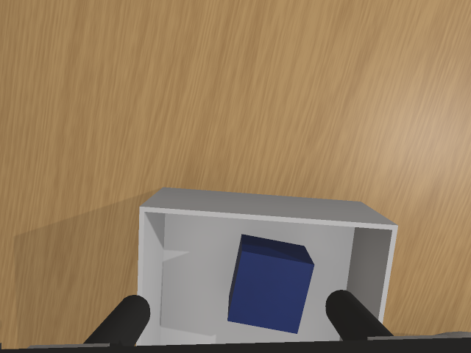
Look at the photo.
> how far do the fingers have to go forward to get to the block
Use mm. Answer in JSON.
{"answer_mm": 90}
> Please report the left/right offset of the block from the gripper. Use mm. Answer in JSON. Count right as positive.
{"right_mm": 24}
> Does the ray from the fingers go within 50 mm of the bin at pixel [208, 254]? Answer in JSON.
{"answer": true}
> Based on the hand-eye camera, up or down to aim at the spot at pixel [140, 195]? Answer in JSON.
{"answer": "up"}
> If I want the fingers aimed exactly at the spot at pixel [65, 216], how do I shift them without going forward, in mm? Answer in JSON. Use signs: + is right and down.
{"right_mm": -141, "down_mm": -25}
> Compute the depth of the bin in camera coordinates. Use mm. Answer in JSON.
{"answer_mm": 265}
